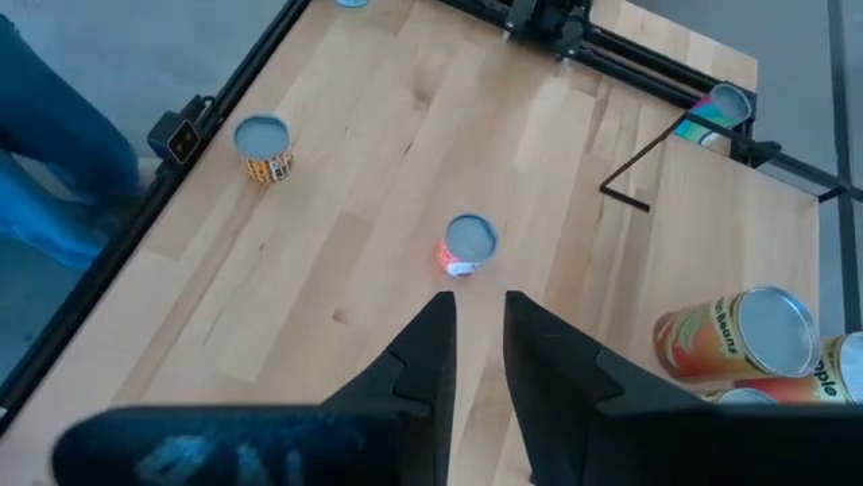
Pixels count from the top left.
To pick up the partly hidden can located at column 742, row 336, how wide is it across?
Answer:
Roughly 6.4 centimeters.
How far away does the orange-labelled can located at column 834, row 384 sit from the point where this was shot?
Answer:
About 32.4 centimeters.
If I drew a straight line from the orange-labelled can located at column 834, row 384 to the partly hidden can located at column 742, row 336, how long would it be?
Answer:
My estimate is 8.5 centimeters.
